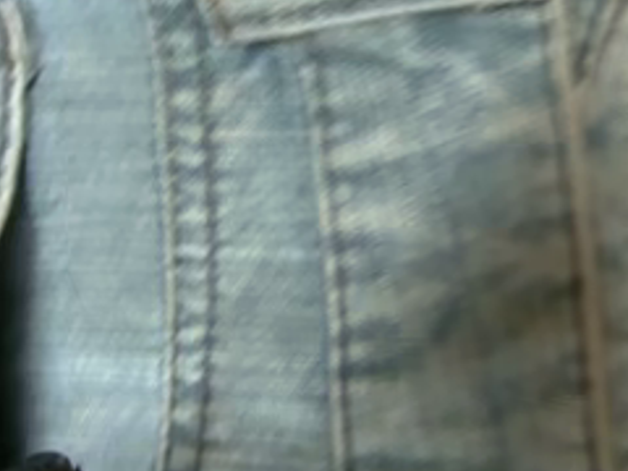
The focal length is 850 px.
[request] Guess how far the point at (x=333, y=187) is from the lens.
Options: 61mm | 100mm | 164mm
[reply] 164mm
[request] What's the depth to the point at (x=226, y=66)?
Options: 170mm | 83mm
[reply] 170mm
[request] Please compute the straight-line distance between the point at (x=92, y=179) and the point at (x=289, y=443).
Options: 134mm | 33mm | 66mm | 272mm
[reply] 66mm
[request] Please report the distance between the lens and the point at (x=92, y=179).
Options: 183mm | 261mm | 128mm | 90mm
[reply] 183mm
[request] How far is the point at (x=299, y=221) from where the picture was taken?
Options: 342mm | 1443mm | 167mm | 703mm
[reply] 167mm
[request] Need depth of the point at (x=239, y=372) from the camera.
Options: 175mm | 459mm | 283mm
[reply] 175mm
